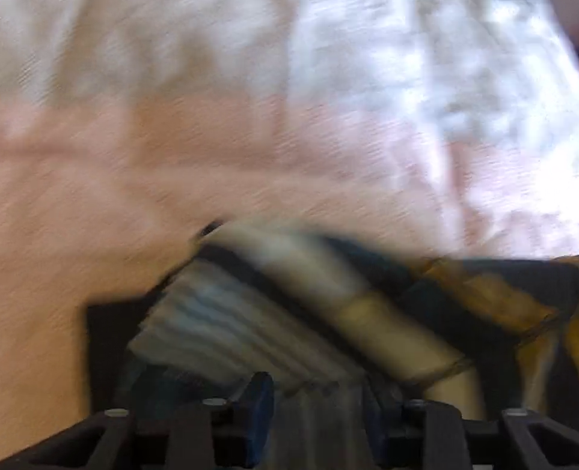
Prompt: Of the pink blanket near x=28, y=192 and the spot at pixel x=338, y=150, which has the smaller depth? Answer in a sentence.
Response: Looking at the pink blanket near x=28, y=192 and the spot at pixel x=338, y=150, what sits nearer the lens is the pink blanket near x=28, y=192.

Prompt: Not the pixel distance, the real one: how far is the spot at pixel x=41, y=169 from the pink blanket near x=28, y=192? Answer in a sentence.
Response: In the real scene, the spot at pixel x=41, y=169 and the pink blanket near x=28, y=192 are separated by 1.6cm, point to point.

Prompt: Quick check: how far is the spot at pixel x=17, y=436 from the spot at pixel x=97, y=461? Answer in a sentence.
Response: The spot at pixel x=17, y=436 and the spot at pixel x=97, y=461 are 15.1cm apart.

